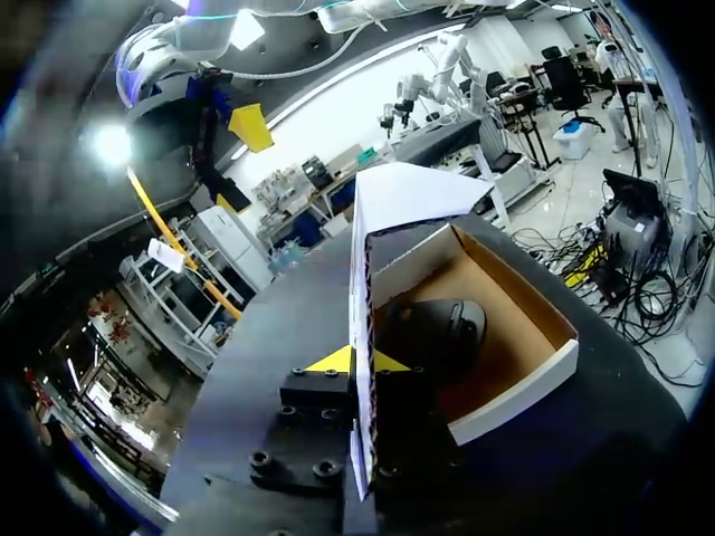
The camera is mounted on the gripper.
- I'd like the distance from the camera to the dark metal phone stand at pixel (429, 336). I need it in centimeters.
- around 17.2 centimeters
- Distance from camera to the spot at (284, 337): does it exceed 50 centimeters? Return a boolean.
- false
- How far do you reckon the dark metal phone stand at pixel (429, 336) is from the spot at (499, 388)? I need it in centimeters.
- around 7.0 centimeters
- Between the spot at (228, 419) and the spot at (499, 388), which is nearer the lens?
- the spot at (499, 388)
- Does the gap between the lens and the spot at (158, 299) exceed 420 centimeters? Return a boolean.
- false
